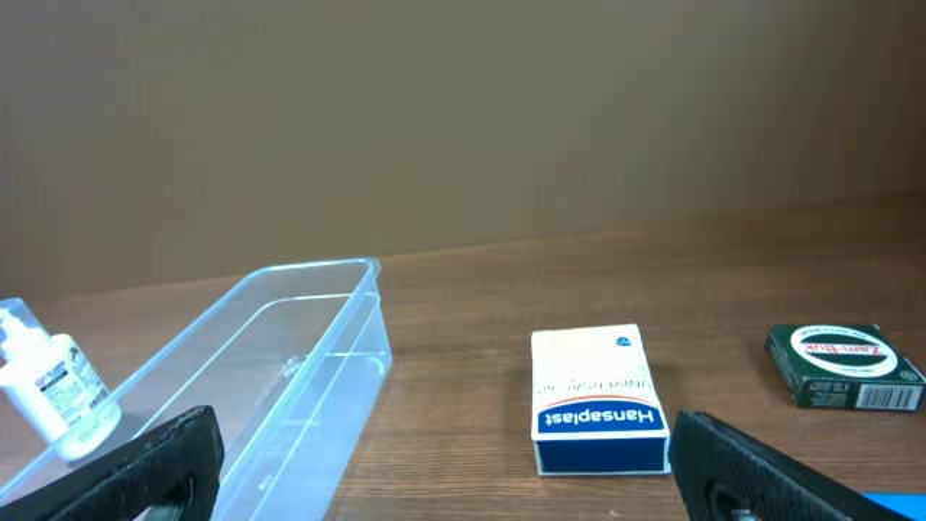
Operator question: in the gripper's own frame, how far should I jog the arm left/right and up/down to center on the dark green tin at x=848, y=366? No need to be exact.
0.25 m right and 0.12 m down
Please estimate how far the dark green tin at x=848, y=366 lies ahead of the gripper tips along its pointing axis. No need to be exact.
0.17 m
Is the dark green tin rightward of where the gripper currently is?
yes
